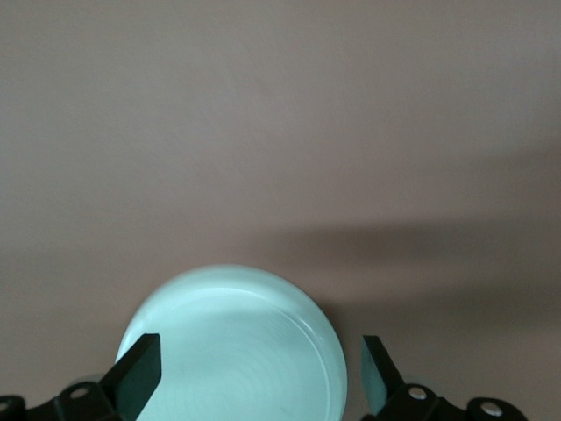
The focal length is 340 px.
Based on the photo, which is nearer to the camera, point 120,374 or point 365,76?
point 120,374

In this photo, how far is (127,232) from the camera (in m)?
0.259

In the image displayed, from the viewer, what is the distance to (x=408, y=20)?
9.24 inches

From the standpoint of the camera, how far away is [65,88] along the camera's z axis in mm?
245

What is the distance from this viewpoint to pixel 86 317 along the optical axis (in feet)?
0.883

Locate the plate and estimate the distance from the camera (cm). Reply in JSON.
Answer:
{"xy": [237, 352], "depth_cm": 22.8}

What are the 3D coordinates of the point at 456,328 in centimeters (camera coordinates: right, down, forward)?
(13.8, 9.1, 26.9)

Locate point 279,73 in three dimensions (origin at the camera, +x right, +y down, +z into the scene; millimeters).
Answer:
(-3, -101, 243)

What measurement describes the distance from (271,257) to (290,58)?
0.147 meters

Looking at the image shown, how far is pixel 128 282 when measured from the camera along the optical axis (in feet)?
0.869

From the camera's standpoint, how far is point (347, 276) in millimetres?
264

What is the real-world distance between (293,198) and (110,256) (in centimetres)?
14.8

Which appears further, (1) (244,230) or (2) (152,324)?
(1) (244,230)

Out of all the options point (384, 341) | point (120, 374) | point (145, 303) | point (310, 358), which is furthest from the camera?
point (384, 341)

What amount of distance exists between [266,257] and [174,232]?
0.073 m

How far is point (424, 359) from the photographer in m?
0.274

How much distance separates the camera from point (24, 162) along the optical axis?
0.252m

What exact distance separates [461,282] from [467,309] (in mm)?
23
